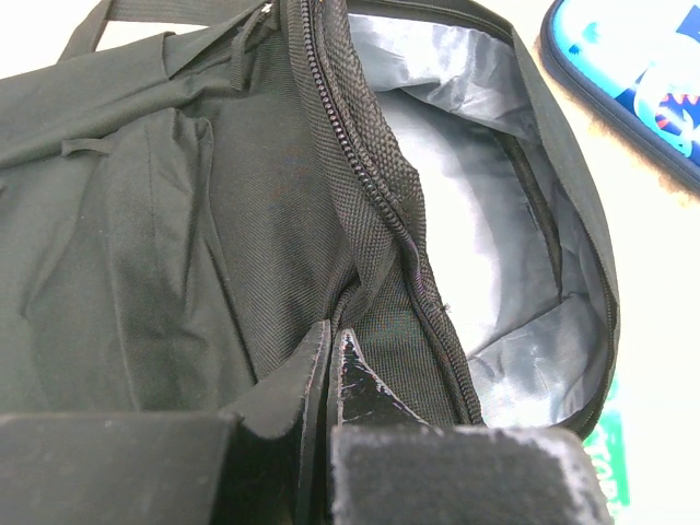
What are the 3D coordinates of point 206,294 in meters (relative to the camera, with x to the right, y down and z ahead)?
(-0.091, 0.017, 0.256)

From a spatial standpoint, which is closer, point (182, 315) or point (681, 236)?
point (182, 315)

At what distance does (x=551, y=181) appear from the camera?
29.0 centimetres

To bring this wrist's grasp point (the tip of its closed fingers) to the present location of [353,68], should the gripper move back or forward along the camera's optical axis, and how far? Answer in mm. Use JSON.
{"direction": "back", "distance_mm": 22}

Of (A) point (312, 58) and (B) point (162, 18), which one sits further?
(B) point (162, 18)

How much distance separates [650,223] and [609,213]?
3.0 cm

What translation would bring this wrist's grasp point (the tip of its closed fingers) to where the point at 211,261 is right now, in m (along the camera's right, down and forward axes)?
(-0.081, -0.027, 0.111)

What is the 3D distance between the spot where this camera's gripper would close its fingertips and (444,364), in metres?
0.040

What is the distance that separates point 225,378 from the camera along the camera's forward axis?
0.798 ft

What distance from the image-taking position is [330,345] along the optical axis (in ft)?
0.408

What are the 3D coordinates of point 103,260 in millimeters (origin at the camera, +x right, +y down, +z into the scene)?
(-158, -3, 262)

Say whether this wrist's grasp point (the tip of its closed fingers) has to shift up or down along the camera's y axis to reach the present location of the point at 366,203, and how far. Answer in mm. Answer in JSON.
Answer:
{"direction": "up", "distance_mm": 44}

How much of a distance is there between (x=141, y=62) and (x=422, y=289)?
0.259 meters

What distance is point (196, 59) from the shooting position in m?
0.283

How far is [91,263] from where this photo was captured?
0.266 m

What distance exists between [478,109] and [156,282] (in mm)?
238

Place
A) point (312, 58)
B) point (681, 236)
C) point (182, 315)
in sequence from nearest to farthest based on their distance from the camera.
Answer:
point (312, 58) < point (182, 315) < point (681, 236)

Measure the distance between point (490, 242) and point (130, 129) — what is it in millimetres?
253

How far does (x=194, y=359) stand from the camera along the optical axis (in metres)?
0.250

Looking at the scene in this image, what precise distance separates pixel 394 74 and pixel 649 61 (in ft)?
0.520

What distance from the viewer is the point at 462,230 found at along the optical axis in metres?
0.291

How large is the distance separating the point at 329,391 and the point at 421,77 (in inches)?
9.99

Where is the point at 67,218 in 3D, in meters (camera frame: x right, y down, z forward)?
(-0.189, -0.031, 0.275)

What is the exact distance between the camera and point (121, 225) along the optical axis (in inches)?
10.32

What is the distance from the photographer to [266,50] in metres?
0.283

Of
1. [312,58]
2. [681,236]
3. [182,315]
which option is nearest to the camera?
[312,58]
